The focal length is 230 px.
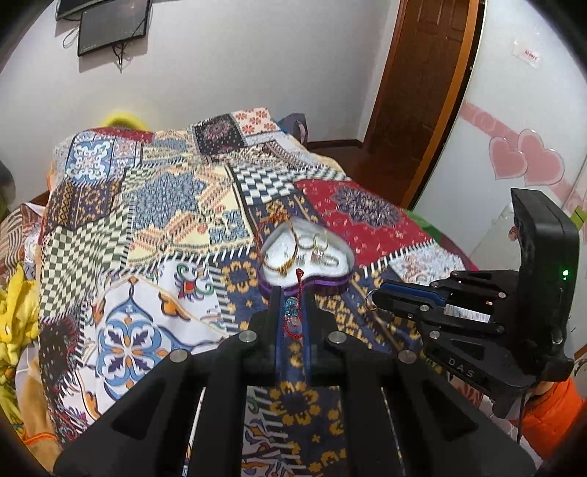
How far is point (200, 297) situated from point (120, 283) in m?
0.093

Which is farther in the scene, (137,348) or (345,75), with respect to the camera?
(345,75)

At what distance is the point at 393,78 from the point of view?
148.5cm

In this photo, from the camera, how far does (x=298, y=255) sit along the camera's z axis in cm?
24.0

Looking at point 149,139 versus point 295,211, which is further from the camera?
point 149,139

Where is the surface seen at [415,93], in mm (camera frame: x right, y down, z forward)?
(992, -1172, 1382)

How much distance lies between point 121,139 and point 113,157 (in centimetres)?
7.6

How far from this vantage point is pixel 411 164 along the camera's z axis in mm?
1671

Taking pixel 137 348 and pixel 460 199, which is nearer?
pixel 137 348

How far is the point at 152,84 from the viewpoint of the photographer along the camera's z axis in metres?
0.855

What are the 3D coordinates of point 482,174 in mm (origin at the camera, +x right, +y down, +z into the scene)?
(913, -300, 779)

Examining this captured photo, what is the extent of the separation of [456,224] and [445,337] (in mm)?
1181

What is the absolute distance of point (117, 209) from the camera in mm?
290

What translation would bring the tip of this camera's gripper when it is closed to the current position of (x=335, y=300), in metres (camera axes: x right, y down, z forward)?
(0.043, 0.031, 0.094)

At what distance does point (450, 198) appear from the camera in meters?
0.988

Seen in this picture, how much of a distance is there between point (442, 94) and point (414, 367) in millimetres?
1911

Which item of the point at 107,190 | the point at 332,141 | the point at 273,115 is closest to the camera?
the point at 107,190

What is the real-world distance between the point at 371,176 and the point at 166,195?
1788 millimetres

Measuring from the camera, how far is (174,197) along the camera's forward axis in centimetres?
29.7

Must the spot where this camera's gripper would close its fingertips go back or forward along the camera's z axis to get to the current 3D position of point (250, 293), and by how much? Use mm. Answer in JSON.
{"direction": "forward", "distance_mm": 96}

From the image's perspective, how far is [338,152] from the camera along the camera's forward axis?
2.007m

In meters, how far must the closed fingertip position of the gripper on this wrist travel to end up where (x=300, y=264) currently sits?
0.103

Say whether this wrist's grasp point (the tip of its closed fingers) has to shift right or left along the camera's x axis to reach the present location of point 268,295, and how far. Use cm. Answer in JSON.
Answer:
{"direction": "left", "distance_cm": 2.5}

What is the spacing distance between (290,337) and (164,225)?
210 millimetres

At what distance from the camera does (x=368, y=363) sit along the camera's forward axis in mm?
63

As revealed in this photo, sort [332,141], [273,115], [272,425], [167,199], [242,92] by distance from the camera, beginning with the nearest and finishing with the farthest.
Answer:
[272,425]
[167,199]
[242,92]
[273,115]
[332,141]

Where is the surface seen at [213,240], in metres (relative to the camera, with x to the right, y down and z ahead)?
(-0.100, 0.004, 0.269)
